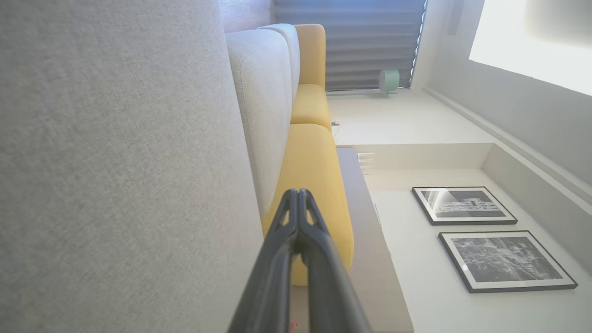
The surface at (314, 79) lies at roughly 2.75 m from the camera.
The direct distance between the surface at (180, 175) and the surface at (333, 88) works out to 3.87 m.
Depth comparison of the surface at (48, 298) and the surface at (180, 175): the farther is the surface at (180, 175).
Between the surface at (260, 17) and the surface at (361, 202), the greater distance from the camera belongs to the surface at (260, 17).
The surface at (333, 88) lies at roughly 3.73 m from the camera.
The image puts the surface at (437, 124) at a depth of 2.43 m.
